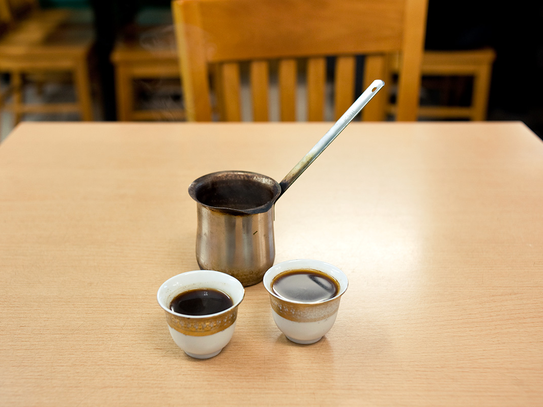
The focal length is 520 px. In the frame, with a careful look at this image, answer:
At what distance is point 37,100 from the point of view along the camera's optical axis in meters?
3.43

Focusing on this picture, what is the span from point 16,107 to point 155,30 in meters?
0.77

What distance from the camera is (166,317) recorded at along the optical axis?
19.8 inches

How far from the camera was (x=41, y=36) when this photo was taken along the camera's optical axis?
2559 mm

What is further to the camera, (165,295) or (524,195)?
(524,195)

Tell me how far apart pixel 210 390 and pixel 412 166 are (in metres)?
0.60

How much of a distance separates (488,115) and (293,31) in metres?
2.25

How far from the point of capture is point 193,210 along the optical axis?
781 millimetres

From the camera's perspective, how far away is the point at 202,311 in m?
0.50

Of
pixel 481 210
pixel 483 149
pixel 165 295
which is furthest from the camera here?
pixel 483 149

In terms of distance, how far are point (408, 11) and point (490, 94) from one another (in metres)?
2.05

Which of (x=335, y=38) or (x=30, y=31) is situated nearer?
(x=335, y=38)

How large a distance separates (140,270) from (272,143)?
0.45 m

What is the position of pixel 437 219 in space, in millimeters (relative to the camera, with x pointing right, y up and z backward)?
(239, -22, -753)

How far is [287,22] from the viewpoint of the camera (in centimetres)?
112

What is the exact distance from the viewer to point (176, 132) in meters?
1.07

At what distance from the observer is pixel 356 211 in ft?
2.53

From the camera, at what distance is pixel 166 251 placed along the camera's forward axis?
68 centimetres

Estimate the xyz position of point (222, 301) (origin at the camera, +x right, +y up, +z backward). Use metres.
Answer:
(-0.05, -0.10, -0.51)

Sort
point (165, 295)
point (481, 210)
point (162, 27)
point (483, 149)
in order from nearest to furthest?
point (165, 295)
point (481, 210)
point (483, 149)
point (162, 27)

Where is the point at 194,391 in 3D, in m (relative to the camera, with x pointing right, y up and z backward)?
(-0.07, -0.17, -0.46)

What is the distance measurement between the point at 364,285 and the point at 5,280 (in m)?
0.42

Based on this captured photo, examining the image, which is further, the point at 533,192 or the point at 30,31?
the point at 30,31
